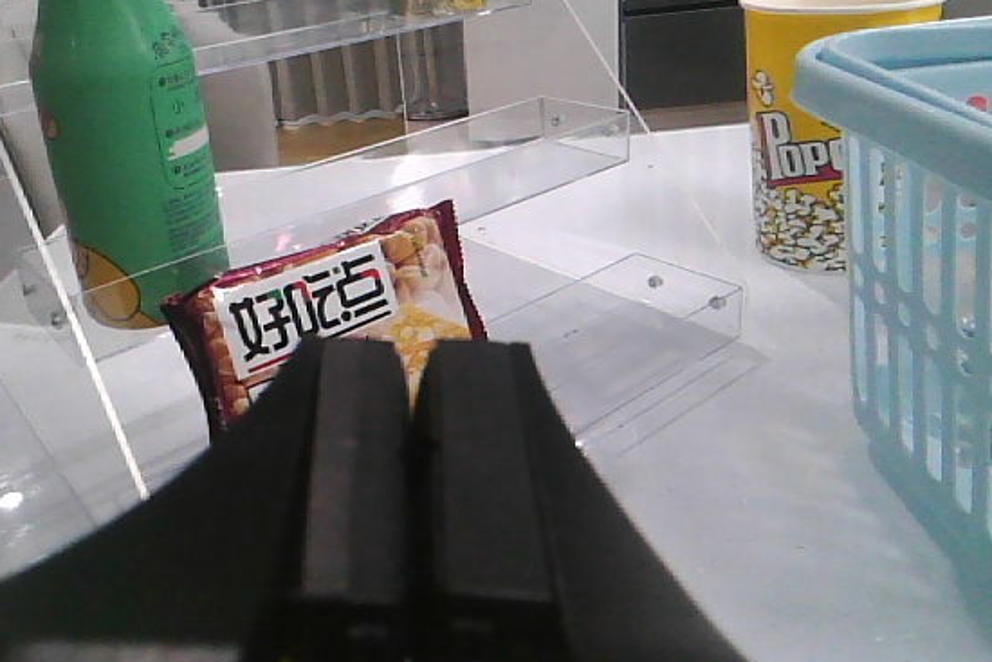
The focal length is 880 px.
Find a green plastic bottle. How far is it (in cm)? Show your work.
Pixel: (112, 60)
Edge pixels: (34, 83), (191, 52)
Span in pixels = sqrt((191 - 34)^2 + (83 - 52)^2) = 160 px
Physical span ≈ 6.2 cm
Depth = focal length * physical span / span in pixels = 880 * 6.2 / 160 = 34.1 cm
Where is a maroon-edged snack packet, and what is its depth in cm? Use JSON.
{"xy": [385, 282], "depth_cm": 38.9}
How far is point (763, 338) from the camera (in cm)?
52.3
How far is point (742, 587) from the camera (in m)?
0.35
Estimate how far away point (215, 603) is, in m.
0.06
